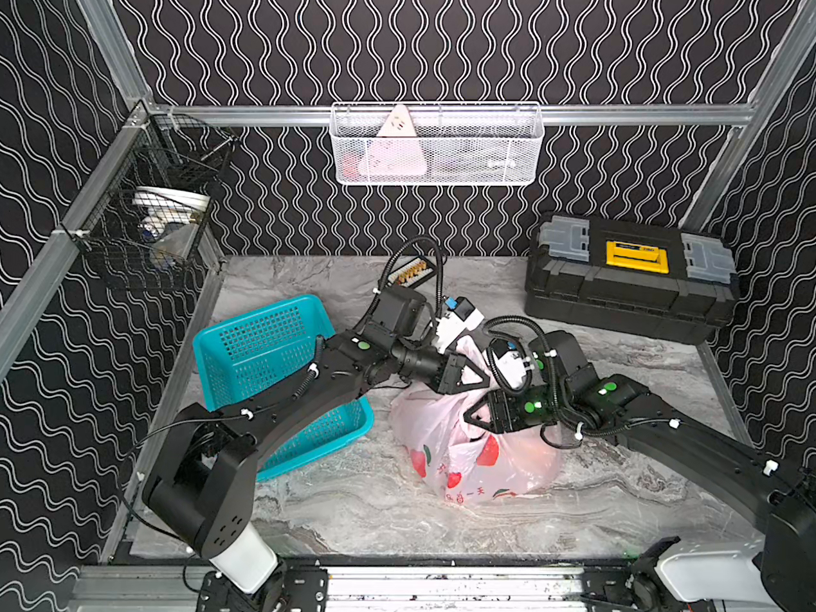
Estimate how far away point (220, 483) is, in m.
0.443
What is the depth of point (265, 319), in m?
1.006
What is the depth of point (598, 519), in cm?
83.9
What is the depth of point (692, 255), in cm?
99.1
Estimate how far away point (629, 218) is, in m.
1.174
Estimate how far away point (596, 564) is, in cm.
79.7
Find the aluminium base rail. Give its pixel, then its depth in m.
(395, 597), 0.769 m
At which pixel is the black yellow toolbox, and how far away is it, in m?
(690, 276), 0.952 m
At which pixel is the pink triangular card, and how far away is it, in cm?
(381, 157), 88.9 cm
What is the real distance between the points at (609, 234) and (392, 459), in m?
0.652
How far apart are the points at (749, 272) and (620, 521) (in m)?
0.564
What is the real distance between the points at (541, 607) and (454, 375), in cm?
39.4
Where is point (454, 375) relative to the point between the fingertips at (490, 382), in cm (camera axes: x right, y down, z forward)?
-6.0, -1.8, -3.9
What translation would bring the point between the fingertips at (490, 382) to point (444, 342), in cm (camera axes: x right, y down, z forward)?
-7.6, -6.6, -3.9
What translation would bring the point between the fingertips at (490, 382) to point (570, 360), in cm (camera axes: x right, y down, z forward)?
9.3, -4.7, -10.7
